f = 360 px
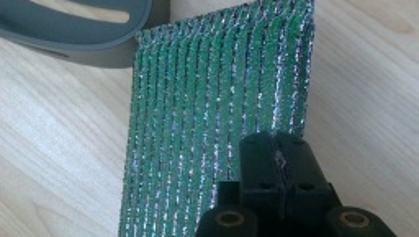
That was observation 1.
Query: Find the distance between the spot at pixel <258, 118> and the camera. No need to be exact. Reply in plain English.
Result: Relative to the camera, the spot at pixel <258, 118> sits at a depth of 12 cm.
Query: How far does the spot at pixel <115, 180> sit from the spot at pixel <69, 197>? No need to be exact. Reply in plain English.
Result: The estimated distance from the spot at pixel <115, 180> to the spot at pixel <69, 197> is 3 cm.
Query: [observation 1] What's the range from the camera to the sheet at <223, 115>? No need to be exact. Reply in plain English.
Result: The camera sees the sheet at <223, 115> at a depth of 13 cm.
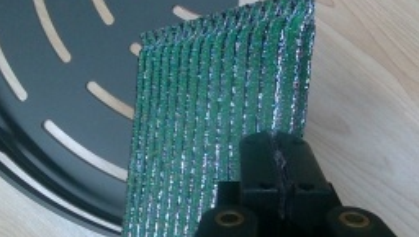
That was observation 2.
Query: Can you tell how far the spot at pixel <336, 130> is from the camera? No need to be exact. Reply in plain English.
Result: From where the picture was taken, the spot at pixel <336, 130> is about 24 cm away.
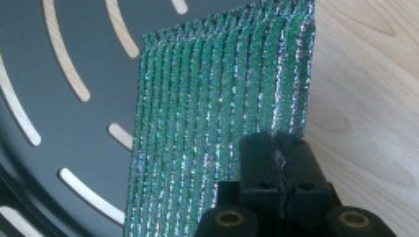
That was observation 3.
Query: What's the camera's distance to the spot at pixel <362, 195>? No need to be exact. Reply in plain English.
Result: The camera depth at the spot at pixel <362, 195> is 20 cm.
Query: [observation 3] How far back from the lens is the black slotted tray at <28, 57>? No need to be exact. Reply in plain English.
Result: The black slotted tray at <28, 57> appears at a camera distance of 23 cm.
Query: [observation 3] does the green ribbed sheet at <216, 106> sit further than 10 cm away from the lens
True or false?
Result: True
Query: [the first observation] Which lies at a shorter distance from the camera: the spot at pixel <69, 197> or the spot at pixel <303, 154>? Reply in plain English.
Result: In the comparison between the spot at pixel <69, 197> and the spot at pixel <303, 154>, the closer to the camera is the spot at pixel <303, 154>.
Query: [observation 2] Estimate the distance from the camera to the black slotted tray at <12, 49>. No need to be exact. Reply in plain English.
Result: From the look of it, the black slotted tray at <12, 49> is 27 cm from the camera.
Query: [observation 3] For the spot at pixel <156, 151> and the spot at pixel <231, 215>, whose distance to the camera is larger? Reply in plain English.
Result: Of the pair the spot at pixel <156, 151> and the spot at pixel <231, 215>, the one farther out is the spot at pixel <156, 151>.
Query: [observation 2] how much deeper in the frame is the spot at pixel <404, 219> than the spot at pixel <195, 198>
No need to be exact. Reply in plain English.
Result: With the spot at pixel <195, 198> set to zero depth, the spot at pixel <404, 219> sits at 8 cm.
